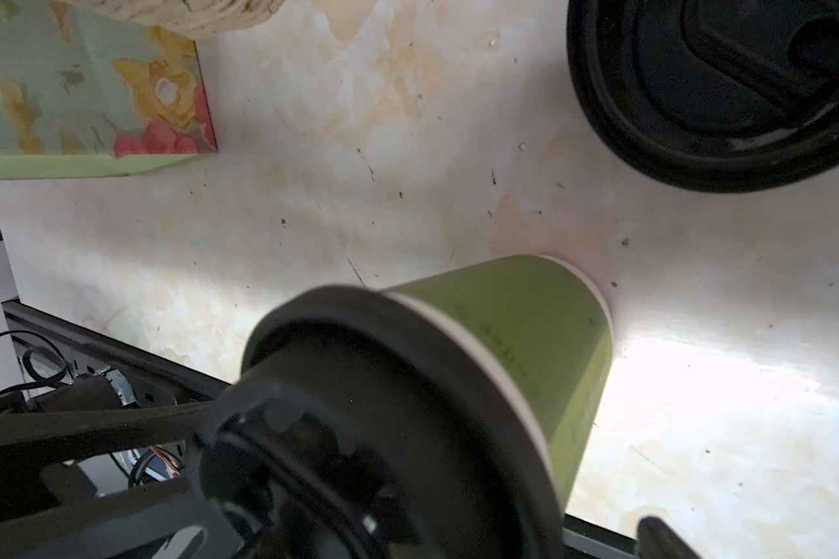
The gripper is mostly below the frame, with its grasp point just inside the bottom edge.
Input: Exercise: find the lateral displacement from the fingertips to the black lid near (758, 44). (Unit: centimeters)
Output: 8.0 right
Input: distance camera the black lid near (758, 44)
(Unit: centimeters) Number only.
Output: 12.0
